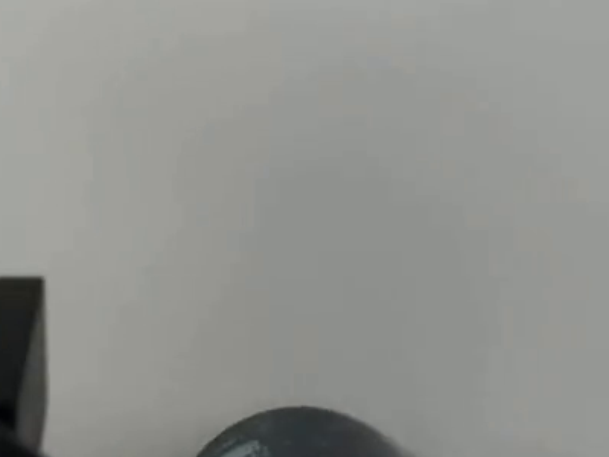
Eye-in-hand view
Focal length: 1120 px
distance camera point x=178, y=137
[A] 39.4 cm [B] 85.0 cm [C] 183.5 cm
[A]
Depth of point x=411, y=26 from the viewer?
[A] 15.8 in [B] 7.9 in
[A]
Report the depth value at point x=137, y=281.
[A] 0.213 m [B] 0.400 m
[B]
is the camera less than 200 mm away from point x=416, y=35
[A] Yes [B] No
[B]
